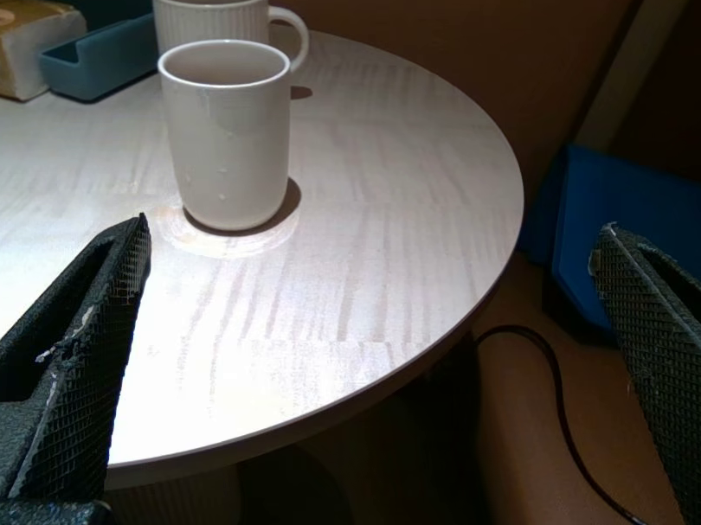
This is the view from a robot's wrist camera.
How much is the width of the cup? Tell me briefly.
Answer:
Edge to edge, the cup spans 69 mm.
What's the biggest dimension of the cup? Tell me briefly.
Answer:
Judging from the image, the cup is about 114 mm long.
